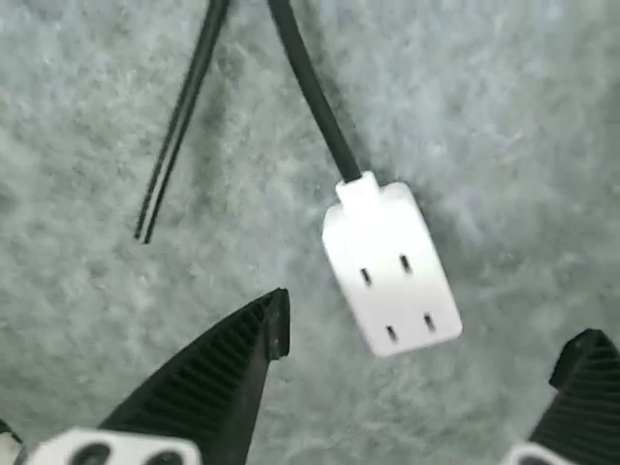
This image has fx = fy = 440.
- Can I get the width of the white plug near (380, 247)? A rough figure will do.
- approximately 3 centimeters
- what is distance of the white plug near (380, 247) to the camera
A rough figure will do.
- approximately 13 centimeters
